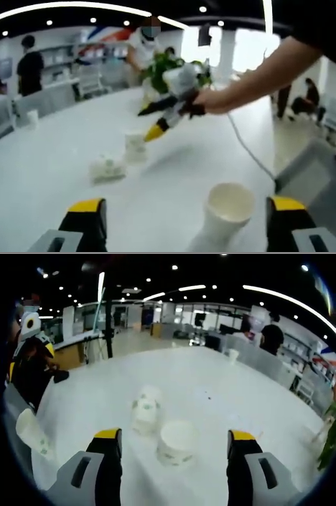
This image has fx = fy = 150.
The scene depth at the cup seen at (227, 209) is 6.9 in.
The distance from the camera to the surface at (77, 198) is 11.1 in.
The scene depth at the surface at (97, 69) is 101.4 in.
The distance between the lens and the surface at (162, 224) is 9.7 in.
The estimated depth of the surface at (288, 24) from the camera is 99.1 in.
The surface at (149, 189) is at a depth of 13.0 in.
Given the surface at (176, 162) and the surface at (149, 192), the farther one from the lens is the surface at (176, 162).
